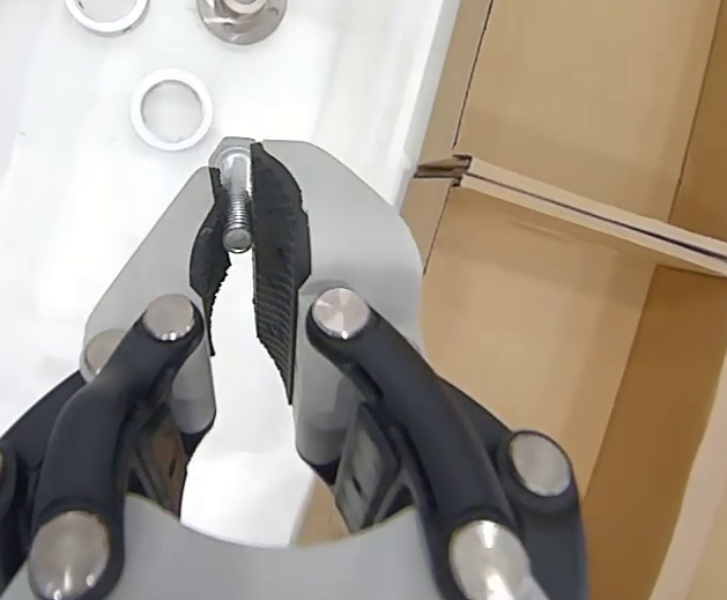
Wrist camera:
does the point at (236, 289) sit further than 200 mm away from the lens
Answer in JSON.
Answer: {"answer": true}
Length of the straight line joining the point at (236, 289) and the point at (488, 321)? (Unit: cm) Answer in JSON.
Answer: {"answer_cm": 17.6}
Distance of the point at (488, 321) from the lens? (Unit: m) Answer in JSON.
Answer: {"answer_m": 0.409}
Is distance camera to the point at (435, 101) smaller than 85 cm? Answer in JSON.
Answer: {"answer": true}
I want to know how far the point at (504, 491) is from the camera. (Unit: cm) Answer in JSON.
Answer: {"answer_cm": 7.4}
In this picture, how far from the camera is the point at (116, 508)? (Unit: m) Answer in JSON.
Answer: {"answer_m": 0.065}
